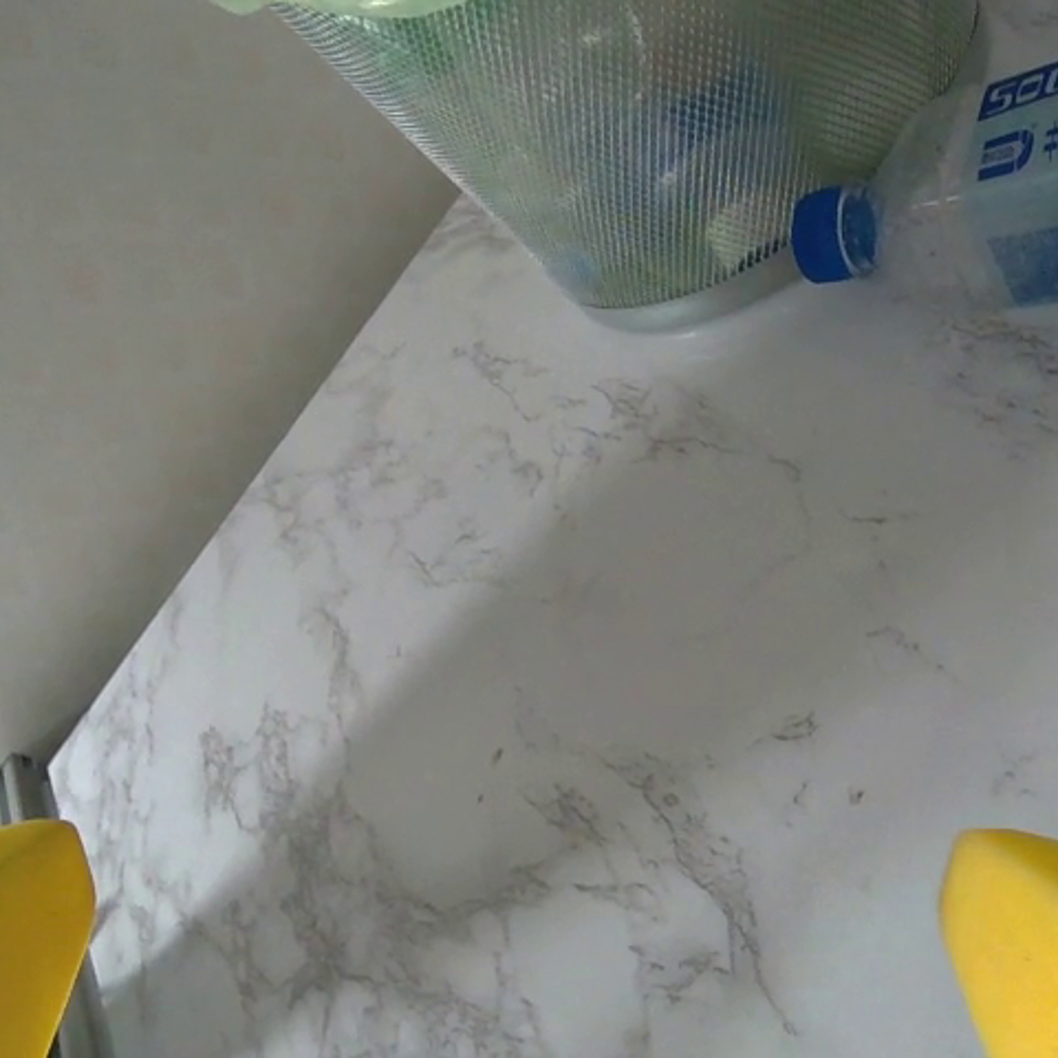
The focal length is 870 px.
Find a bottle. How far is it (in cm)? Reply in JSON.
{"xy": [1056, 181], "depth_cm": 22.6}
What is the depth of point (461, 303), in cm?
54.3
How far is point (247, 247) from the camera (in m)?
0.64
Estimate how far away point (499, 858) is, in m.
0.30
